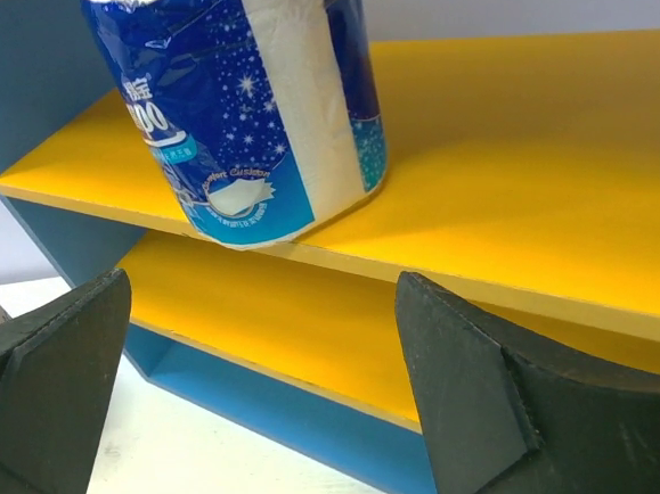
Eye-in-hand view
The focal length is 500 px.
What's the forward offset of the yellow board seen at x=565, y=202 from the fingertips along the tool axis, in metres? 0.046 m
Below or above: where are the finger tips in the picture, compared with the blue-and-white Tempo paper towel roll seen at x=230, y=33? below
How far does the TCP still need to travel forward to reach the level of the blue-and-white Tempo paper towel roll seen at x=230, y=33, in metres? 0.069 m
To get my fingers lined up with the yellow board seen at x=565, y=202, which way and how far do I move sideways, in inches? 4.6 in right
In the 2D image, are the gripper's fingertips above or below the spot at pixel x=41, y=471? above
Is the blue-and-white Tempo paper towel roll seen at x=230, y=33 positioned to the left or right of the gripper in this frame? left
